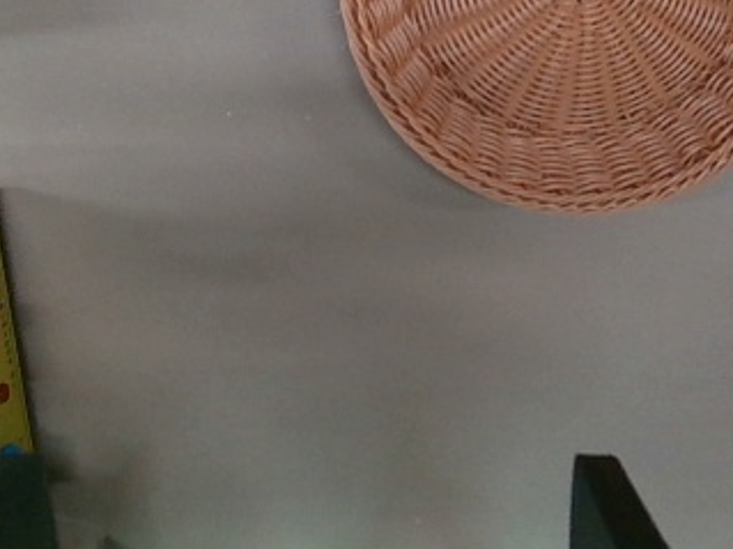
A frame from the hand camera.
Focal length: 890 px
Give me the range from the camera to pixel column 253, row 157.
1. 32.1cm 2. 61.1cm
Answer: 2
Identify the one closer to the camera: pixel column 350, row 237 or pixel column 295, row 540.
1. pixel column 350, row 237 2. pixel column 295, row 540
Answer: 1
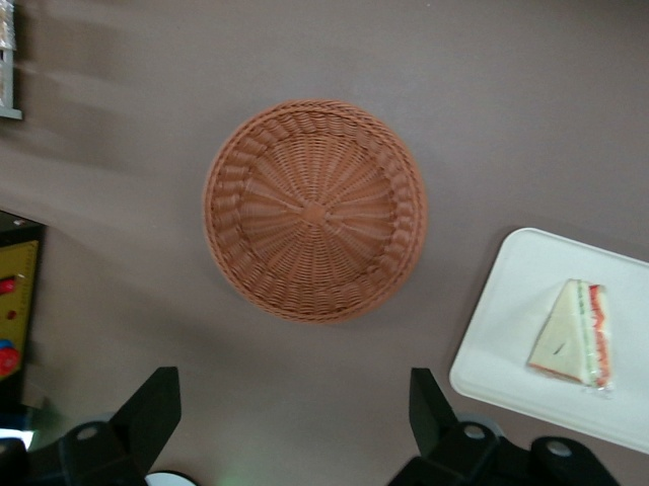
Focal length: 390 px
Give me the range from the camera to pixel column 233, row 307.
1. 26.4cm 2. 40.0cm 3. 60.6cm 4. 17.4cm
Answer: 3
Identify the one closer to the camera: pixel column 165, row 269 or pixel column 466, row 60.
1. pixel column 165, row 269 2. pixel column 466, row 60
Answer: 2
